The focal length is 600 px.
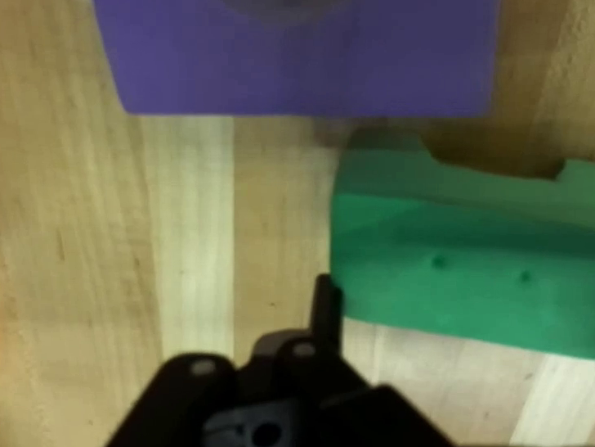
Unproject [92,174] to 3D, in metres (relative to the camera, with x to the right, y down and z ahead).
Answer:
(-0.061, -0.014, 0.188)

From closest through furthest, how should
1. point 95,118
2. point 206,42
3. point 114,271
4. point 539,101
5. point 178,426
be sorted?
point 178,426, point 206,42, point 539,101, point 95,118, point 114,271

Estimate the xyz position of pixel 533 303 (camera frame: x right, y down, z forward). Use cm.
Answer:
(5.5, 1.9, 13.4)

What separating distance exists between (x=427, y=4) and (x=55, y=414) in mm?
225

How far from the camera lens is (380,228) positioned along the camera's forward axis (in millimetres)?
135

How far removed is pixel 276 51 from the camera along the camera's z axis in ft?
0.381

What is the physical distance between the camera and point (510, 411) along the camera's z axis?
20.7 cm

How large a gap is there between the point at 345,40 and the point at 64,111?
3.95 inches

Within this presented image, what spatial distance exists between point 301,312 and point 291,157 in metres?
0.056

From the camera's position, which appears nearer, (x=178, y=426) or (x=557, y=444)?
(x=178, y=426)

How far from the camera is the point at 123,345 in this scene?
8.86 inches

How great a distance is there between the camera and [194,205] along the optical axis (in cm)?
18.7

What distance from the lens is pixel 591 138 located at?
148 mm

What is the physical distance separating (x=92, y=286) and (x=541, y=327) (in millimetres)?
148

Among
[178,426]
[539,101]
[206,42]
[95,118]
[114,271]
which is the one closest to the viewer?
[178,426]

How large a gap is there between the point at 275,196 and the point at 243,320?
5.1 centimetres

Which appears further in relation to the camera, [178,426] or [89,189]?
[89,189]

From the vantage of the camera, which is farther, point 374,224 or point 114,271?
point 114,271

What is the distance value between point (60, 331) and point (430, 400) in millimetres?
136

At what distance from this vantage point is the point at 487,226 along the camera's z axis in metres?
0.128

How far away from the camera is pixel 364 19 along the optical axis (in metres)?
0.109

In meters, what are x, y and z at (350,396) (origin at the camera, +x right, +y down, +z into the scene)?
(0.009, 0.028, 0.096)

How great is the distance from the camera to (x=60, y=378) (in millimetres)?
242
